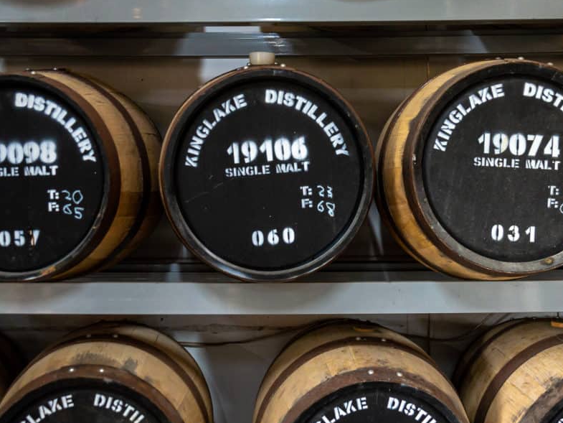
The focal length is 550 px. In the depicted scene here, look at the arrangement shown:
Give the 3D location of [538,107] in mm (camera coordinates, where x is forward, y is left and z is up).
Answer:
(1273, -590, 240)

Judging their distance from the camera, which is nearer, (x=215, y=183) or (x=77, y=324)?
(x=215, y=183)

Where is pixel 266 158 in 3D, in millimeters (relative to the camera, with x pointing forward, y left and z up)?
(1275, 36, 124)

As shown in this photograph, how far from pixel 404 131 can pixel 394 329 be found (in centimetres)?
91

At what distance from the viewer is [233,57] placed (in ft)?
5.97

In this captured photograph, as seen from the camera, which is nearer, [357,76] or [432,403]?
[432,403]

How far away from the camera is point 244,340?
2.01m

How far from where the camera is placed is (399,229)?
1.42 m

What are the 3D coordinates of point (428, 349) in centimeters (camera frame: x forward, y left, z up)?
(201, -53, -49)

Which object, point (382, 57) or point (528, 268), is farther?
point (382, 57)

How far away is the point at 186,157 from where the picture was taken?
1270 mm

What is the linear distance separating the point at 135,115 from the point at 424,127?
2.66 feet

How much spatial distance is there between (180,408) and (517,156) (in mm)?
1018

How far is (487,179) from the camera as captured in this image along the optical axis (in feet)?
4.21

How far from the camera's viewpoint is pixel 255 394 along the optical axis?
2029mm

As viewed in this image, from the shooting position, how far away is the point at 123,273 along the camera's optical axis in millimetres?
1623

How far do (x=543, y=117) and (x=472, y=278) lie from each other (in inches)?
16.7

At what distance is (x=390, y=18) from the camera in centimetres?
138

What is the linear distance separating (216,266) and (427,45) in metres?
1.05

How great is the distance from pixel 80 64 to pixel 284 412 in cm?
134

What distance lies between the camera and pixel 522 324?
170cm
